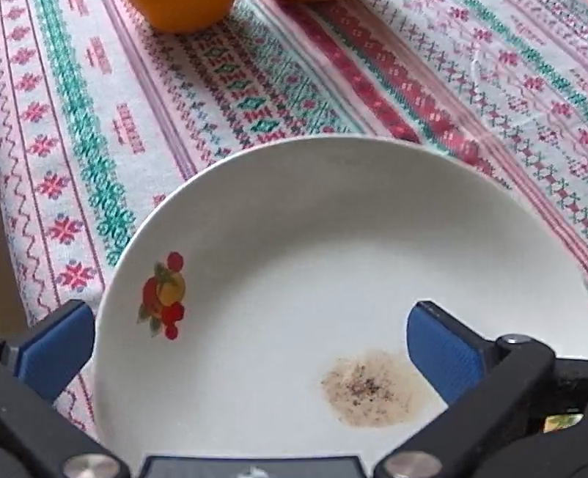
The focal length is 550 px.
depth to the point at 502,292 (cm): 21.1
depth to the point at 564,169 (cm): 29.6
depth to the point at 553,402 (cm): 9.2
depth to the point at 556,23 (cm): 39.7
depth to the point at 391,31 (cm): 35.3
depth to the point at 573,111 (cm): 33.0
